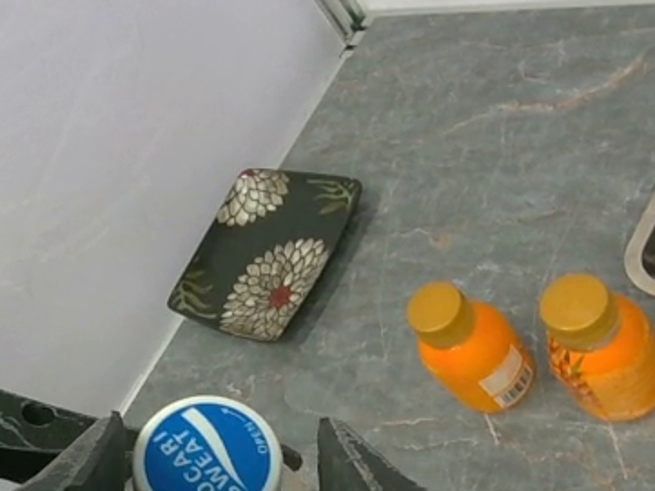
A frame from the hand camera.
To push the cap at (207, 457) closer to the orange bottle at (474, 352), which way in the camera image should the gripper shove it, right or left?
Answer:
right
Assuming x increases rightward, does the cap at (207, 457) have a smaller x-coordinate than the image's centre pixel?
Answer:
yes
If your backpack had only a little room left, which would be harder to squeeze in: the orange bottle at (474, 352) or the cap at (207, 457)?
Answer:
the orange bottle
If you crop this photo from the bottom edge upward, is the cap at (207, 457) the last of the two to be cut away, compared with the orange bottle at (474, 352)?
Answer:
no
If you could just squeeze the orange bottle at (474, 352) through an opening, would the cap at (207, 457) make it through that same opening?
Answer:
yes
